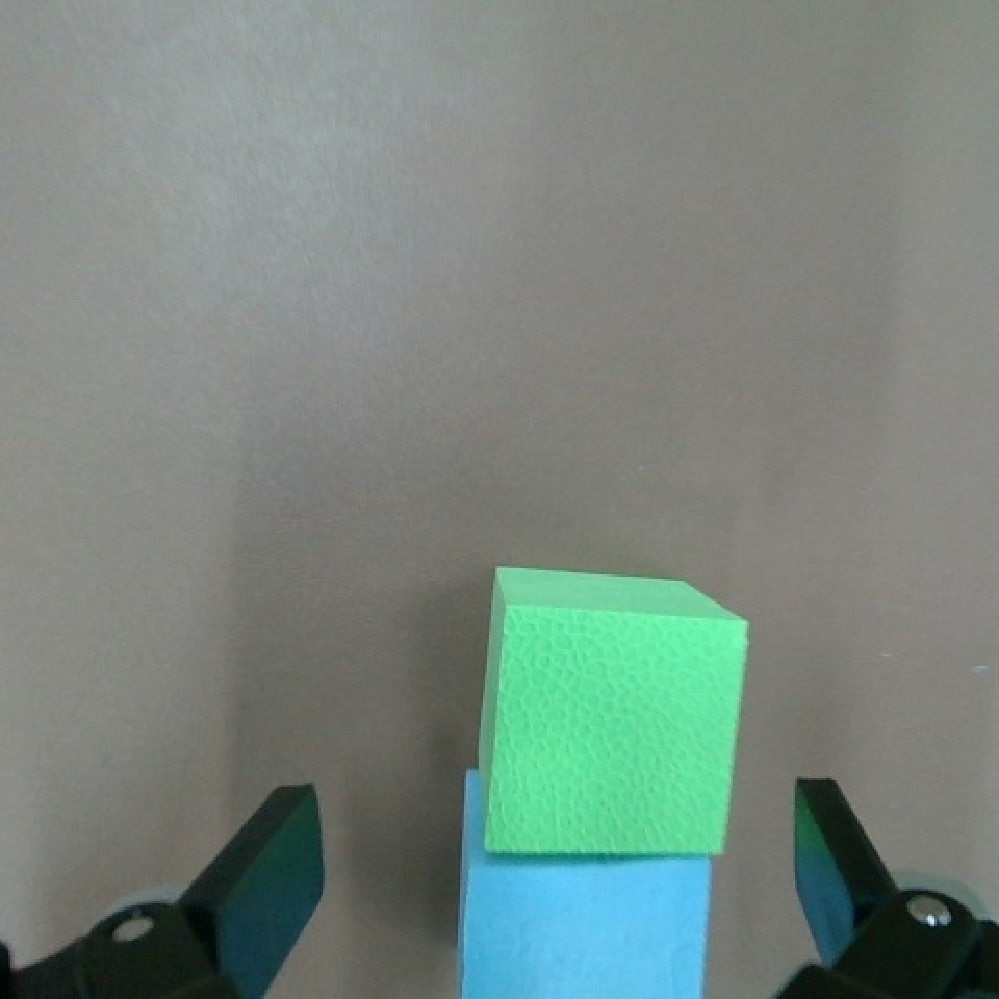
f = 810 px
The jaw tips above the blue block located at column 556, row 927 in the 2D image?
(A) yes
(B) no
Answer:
(A)
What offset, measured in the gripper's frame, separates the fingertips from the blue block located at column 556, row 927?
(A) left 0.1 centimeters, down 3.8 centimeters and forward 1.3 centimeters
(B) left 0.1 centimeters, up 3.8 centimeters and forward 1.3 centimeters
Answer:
(A)
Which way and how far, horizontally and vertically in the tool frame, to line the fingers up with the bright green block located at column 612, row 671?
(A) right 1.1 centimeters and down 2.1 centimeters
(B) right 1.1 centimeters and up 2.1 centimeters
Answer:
(B)
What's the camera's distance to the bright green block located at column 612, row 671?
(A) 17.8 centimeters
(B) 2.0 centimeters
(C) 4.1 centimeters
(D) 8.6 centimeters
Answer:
(A)
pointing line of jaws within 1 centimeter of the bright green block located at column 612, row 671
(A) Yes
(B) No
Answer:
(B)
